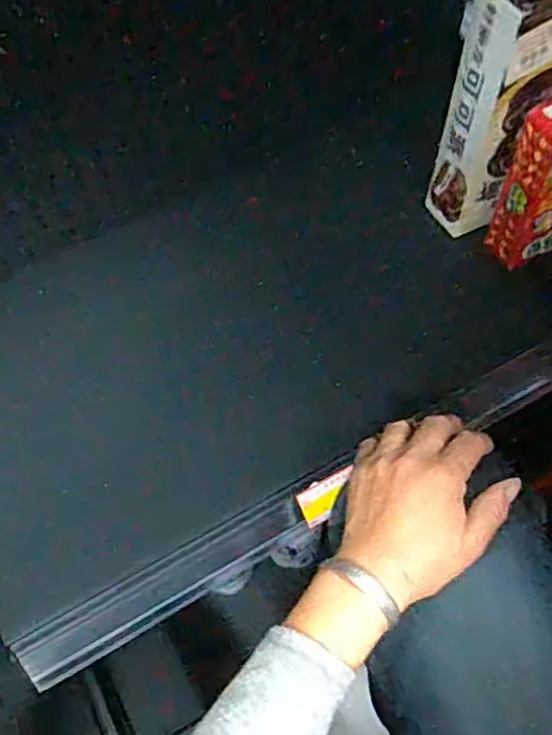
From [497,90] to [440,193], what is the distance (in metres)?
0.128

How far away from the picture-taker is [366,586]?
1.360 ft

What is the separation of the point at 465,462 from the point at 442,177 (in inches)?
11.97

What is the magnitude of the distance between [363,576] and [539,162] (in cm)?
35.8

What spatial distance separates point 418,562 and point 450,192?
1.207 feet

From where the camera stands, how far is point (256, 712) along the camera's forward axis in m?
0.378

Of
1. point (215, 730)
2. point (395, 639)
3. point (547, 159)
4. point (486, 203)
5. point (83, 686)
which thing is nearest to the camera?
point (215, 730)

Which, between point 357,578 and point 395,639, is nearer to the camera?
point 357,578

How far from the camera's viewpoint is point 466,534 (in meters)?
0.433

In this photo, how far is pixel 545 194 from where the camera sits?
22.53 inches

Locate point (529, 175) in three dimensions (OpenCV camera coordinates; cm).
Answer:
(20.8, -15.8, 56.9)

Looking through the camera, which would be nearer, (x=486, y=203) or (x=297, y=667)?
(x=297, y=667)

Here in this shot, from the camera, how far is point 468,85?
1.830 ft

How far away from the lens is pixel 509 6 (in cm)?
49.5

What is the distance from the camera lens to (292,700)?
379 millimetres

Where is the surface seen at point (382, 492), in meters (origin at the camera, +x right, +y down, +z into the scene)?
(0.071, 0.084, 0.447)

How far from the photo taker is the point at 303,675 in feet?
1.264

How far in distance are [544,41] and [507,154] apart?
0.098 metres

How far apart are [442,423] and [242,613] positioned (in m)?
0.405

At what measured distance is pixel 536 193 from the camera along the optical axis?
22.59 inches

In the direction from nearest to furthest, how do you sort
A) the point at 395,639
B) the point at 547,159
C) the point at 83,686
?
the point at 395,639 → the point at 547,159 → the point at 83,686

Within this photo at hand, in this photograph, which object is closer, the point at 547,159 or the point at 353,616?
the point at 353,616

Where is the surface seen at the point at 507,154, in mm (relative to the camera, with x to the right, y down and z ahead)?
(201, -184, 601)
